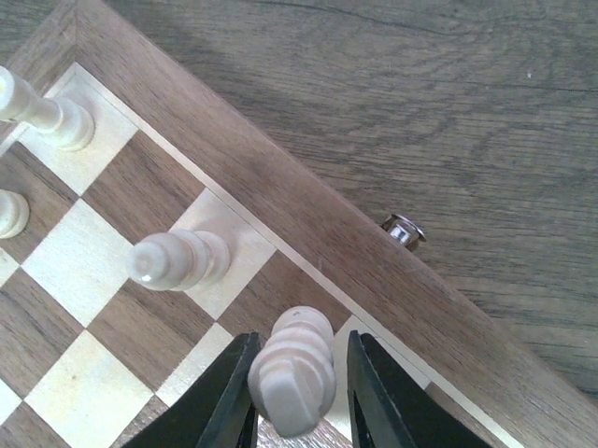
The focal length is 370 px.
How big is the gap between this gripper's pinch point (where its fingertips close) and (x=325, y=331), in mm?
13

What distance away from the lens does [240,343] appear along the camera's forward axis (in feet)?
0.272

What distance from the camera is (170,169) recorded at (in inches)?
4.68

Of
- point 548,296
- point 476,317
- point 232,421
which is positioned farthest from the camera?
point 548,296

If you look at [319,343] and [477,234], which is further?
[477,234]

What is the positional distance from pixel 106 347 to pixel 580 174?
178mm

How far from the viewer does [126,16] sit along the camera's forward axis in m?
0.151

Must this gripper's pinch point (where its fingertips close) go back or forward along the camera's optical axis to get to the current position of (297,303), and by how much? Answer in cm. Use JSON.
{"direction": "forward", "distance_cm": 1.8}

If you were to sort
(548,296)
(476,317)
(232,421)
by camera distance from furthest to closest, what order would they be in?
(548,296)
(476,317)
(232,421)

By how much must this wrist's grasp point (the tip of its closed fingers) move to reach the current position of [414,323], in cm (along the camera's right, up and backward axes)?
(3.4, 0.4, -1.5)

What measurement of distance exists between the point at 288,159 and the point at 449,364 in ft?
0.263

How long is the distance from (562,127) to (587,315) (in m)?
0.070

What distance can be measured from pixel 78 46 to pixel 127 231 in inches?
2.66

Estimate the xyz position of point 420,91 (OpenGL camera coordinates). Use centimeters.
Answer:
(4.8, 5.2, -14.2)

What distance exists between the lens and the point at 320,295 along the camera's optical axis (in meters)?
0.113

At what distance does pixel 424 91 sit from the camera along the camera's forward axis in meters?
0.141

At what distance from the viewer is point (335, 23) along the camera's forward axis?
0.479 feet

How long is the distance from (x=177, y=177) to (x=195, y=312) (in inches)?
1.72

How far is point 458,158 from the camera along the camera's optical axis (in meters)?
0.139

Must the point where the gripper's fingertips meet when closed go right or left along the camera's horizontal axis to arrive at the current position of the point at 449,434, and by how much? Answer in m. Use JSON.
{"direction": "right", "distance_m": 0.020}

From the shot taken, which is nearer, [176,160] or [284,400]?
[284,400]

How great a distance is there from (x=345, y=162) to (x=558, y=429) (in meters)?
0.108

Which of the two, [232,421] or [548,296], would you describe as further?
[548,296]

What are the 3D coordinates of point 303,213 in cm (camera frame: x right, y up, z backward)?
(0.2, 0.3, -11.5)

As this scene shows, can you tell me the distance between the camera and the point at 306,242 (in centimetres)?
11.4

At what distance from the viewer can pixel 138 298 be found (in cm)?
11.6

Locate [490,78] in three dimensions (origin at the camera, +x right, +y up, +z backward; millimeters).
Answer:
(75, 56, -140)
